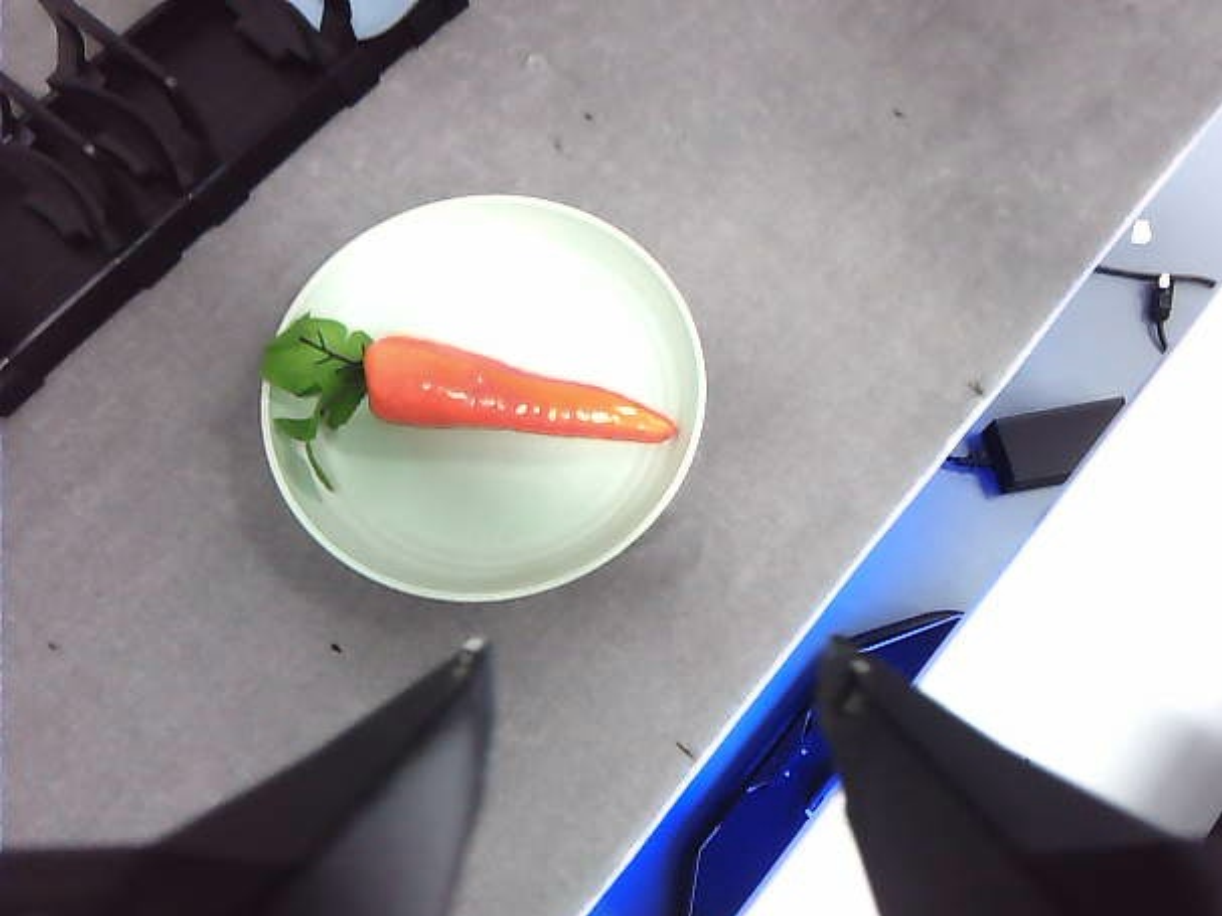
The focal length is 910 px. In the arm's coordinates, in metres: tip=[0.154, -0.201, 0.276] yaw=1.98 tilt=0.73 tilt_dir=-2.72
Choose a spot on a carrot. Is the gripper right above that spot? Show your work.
Carrot: at (417, 381)
Spot straight below the gripper: (673, 779)
Offset right in the image ≈ -0.109 m
Offset up in the image ≈ 0.165 m
Image right, in the arm's axes = (cos(yaw), sin(yaw)) = (cos(1.98), sin(1.98)) = (-0.398, 0.917)
Image up, in the arm's axes = (-sin(yaw), cos(yaw)) = (-0.917, -0.398)
Move = offset right × image right + offset up × image up = -0.109 × (-0.398, 0.917) + 0.165 × (-0.917, -0.398) = (-0.108, -0.166) m
New position = tip + move = (0.154, -0.201) + (-0.108, -0.166) = (0.046, -0.367) m
Length of the move = √((-0.108)² + (-0.166)²) = 0.198 m
Lined up (within 0.02 m)? 0.198 ≥ 0.02, so no
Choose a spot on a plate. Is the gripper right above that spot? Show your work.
Plate: at (449, 514)
Spot straight below the gripper: (673, 779)
Offset right in the image ≈ -0.099 m
Offset up in the image ≈ 0.115 m
Image right, in the arm's axes = (cos(yaw), sin(yaw)) = (cos(1.98), sin(1.98)) = (-0.398, 0.917)
Image up, in the arm's axes = (-sin(yaw), cos(yaw)) = (-0.917, -0.398)
Move = offset right × image right + offset up × image up = -0.099 × (-0.398, 0.917) + 0.115 × (-0.917, -0.398) = (-0.066, -0.137) m
New position = tip + move = (0.154, -0.201) + (-0.066, -0.137) = (0.088, -0.338) m
Length of the move = √((-0.066)² + (-0.137)²) = 0.152 m
Lined up (within 0.02 m)? 0.152 ≥ 0.02, so no
